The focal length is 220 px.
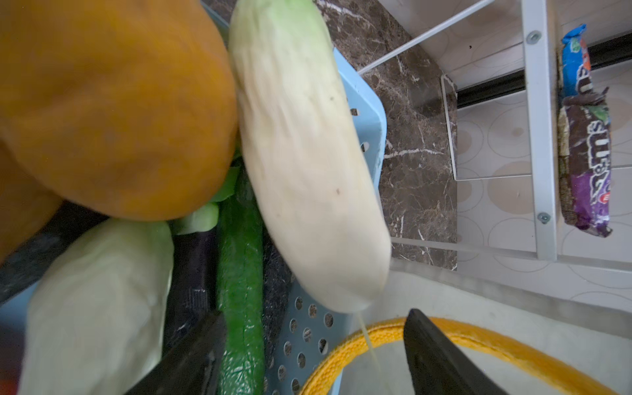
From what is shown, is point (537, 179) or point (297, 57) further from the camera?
point (537, 179)

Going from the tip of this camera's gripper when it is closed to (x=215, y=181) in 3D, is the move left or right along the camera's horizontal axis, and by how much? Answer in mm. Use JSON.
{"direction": "left", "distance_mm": 32}

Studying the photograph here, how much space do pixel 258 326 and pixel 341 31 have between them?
29.5 cm

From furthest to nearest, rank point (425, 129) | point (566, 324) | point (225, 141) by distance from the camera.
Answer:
point (425, 129) → point (566, 324) → point (225, 141)

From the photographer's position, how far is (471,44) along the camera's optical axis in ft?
1.300

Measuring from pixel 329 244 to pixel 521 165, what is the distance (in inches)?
23.35

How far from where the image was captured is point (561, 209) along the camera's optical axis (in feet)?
0.681

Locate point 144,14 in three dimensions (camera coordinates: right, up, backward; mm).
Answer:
(-39, 39, -50)

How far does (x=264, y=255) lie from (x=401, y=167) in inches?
10.39

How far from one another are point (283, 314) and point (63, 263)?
0.408 feet

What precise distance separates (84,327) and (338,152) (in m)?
0.103

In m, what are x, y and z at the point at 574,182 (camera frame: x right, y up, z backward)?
(0.234, 0.013, -0.197)

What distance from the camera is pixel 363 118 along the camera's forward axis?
0.168 metres

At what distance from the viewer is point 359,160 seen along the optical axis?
7.7 cm

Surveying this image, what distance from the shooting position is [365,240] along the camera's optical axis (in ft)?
0.239

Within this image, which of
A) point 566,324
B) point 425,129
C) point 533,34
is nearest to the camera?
point 566,324

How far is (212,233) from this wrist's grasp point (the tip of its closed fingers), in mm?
79

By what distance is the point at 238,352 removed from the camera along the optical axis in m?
0.127

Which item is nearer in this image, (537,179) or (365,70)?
(537,179)

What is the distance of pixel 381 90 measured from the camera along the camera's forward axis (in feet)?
1.027

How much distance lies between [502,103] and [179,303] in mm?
665

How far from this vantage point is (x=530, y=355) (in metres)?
0.093

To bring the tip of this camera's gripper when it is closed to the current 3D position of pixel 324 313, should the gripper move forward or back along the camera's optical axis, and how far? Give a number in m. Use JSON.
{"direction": "forward", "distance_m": 0.050}

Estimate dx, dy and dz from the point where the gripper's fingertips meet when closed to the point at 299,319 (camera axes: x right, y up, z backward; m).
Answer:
(-0.009, -0.029, -0.061)

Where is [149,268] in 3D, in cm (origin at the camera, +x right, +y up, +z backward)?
(-6.8, -2.8, -9.2)

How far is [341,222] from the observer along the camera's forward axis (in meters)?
0.070

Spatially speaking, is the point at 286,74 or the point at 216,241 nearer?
the point at 286,74
